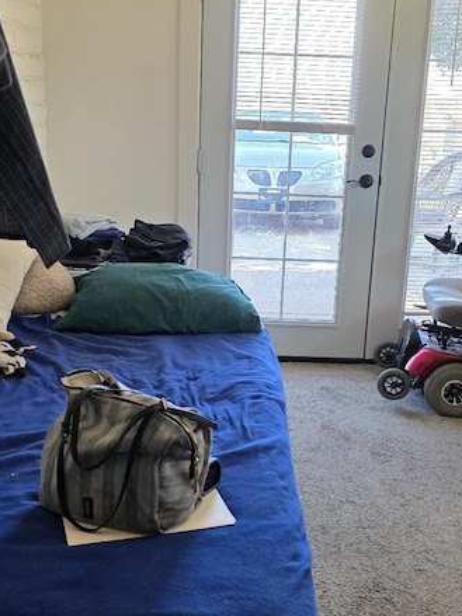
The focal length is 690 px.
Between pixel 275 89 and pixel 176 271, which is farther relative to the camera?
pixel 275 89

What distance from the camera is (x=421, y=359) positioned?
3.14m

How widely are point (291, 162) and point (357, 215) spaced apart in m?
0.43

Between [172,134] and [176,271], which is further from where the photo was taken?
[172,134]

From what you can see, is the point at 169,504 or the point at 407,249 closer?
the point at 169,504

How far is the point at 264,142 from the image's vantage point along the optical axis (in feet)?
11.1

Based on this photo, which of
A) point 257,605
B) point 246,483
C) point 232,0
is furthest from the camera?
point 232,0

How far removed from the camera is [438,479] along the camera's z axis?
8.41 feet

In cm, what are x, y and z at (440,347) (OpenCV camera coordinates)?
(96, 18, 318)

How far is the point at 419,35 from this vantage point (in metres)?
3.26

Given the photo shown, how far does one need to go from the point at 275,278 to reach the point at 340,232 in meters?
0.40

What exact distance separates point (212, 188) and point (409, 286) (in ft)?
3.78

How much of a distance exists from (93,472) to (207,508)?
23cm

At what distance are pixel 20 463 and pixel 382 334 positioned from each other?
8.26 ft

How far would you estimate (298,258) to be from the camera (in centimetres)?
354

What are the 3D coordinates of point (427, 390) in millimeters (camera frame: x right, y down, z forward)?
(887, 372, 3122)

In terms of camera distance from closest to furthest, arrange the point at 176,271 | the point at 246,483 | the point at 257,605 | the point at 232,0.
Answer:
1. the point at 257,605
2. the point at 246,483
3. the point at 176,271
4. the point at 232,0

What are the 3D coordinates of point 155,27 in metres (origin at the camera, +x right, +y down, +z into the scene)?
(-0.36, -1.34, 3.29)

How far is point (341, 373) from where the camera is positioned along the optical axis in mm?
3558

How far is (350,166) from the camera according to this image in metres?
3.41

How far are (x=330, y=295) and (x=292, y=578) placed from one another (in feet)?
8.33

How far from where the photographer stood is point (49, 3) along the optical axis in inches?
129

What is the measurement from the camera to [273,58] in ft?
10.7
